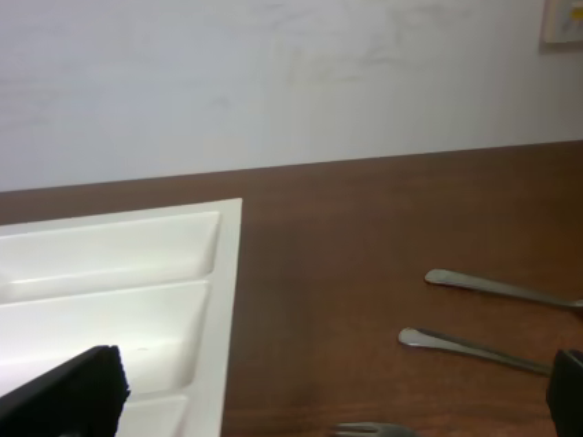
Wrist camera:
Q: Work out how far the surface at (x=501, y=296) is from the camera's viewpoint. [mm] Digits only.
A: 348
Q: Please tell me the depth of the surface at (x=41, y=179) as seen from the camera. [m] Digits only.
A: 0.650
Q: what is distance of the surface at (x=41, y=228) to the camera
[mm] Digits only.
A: 427
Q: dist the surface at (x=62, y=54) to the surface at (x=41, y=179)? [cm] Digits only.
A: 18.3
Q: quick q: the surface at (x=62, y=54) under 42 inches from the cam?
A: Yes.
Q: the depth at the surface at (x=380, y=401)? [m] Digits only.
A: 0.282
